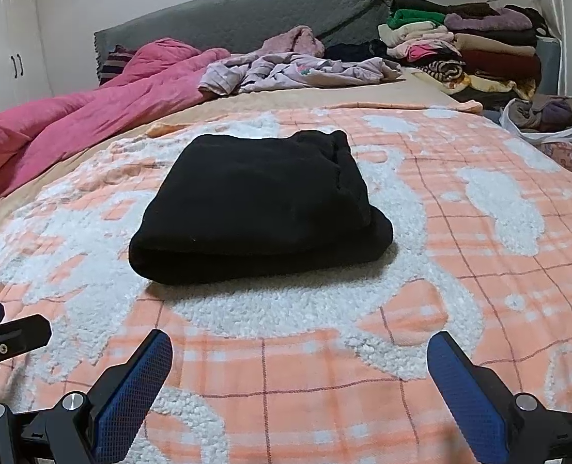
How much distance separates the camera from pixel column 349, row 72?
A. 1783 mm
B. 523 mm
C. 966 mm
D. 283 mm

C

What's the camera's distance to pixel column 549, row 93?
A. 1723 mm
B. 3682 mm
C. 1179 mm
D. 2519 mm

C

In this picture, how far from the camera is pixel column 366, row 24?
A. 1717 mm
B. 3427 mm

A

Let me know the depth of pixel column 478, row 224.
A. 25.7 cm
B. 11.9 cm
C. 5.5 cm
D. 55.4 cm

A

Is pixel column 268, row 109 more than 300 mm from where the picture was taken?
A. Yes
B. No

A

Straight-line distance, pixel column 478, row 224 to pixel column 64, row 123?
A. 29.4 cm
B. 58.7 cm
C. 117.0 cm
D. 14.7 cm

C

